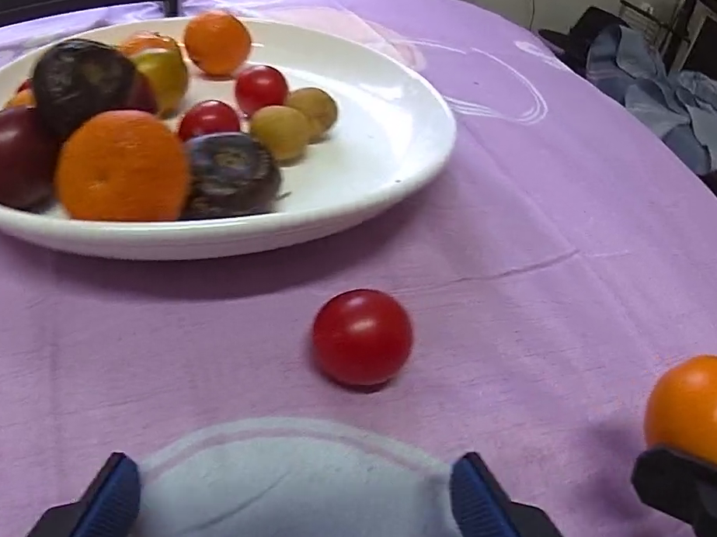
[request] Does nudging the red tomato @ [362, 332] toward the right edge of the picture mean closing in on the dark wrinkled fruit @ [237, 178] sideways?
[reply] No
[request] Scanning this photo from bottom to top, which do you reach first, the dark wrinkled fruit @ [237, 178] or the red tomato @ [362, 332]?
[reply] The red tomato
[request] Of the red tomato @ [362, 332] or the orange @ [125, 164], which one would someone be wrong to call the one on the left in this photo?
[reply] The red tomato
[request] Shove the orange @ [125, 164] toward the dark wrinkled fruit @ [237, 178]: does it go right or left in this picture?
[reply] Right
